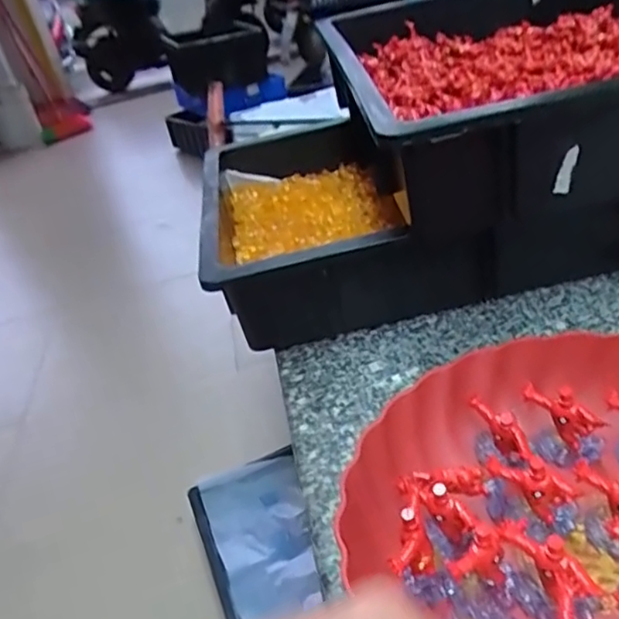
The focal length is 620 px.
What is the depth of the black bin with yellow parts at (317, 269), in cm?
62.0
